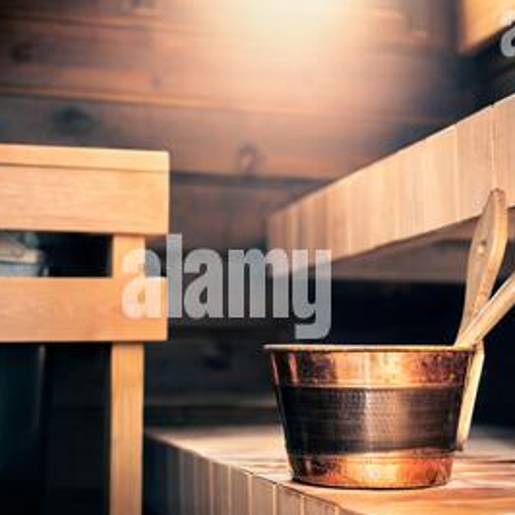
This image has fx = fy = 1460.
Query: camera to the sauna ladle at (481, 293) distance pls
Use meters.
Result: The depth is 1.910 m.
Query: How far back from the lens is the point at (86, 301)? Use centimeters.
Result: It's roughly 223.5 cm from the lens.
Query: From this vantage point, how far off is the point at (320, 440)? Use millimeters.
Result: About 1837 mm.
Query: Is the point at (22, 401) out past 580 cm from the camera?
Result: No.
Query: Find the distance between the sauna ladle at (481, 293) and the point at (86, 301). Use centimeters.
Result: Best guess: 63.7 cm.
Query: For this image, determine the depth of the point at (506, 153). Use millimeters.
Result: Around 2062 mm.
